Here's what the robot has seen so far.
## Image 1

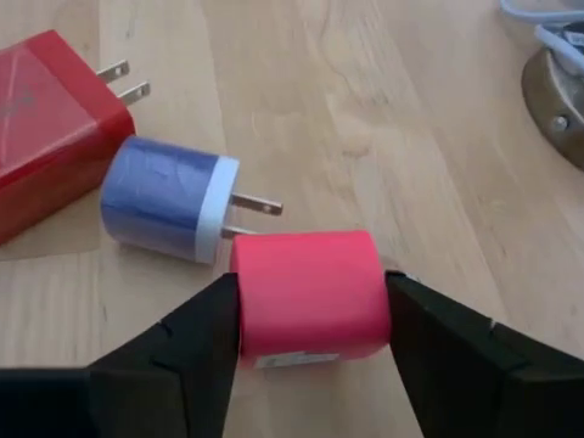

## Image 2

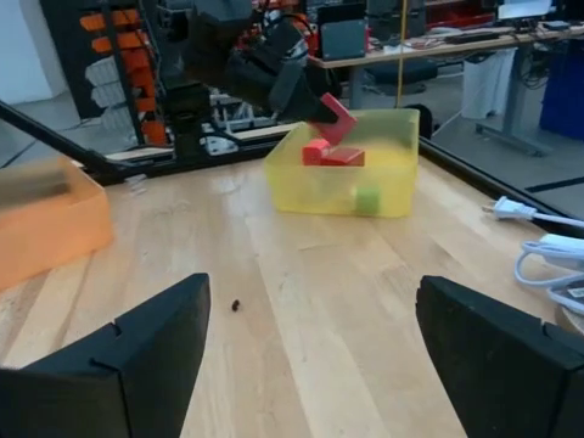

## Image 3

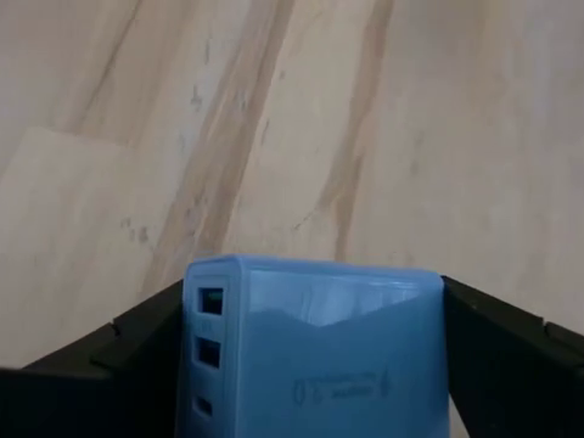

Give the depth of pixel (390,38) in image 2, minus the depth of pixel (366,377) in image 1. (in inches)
97.0 in.
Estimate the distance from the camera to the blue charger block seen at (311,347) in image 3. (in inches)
About 2.8 in.
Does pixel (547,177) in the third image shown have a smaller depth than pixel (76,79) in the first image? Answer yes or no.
No.
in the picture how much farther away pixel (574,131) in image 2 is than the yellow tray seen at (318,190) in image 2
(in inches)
About 95.7 in.
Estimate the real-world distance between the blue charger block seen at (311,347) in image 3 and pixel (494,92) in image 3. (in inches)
About 6.4 in.
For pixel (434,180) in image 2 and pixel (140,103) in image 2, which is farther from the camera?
Pixel (140,103) in image 2.
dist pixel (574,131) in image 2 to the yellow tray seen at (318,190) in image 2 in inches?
About 126.3 in.
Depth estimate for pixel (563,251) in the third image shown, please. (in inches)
About 6.3 in.
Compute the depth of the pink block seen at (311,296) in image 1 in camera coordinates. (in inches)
About 3.9 in.
